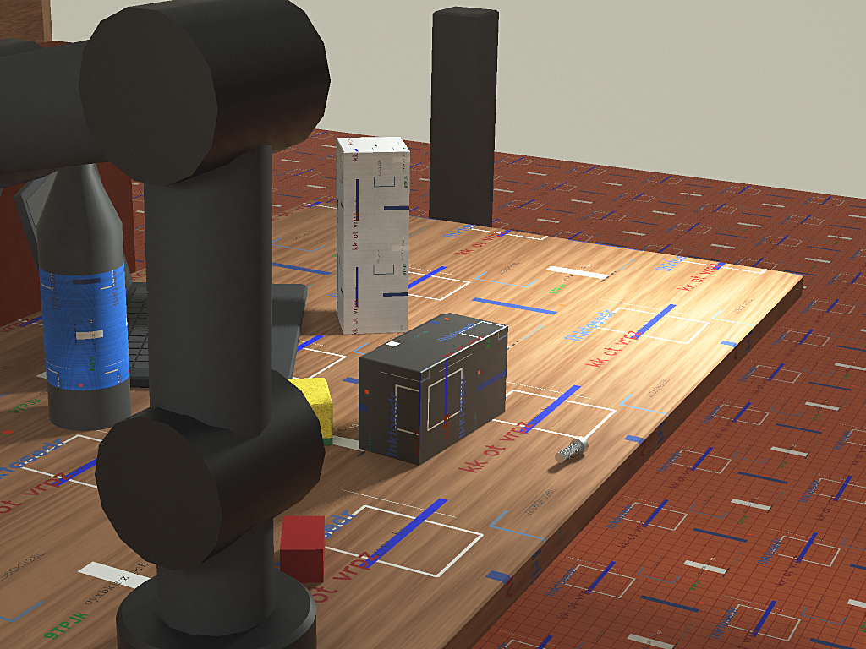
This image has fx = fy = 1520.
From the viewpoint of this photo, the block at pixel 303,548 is 4 feet away.
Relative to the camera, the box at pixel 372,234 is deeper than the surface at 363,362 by 1 foot.
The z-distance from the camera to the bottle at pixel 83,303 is 4 feet.
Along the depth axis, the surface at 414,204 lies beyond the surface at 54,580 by 14 feet.
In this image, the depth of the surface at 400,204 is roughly 5 feet.
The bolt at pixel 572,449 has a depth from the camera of 4 feet.
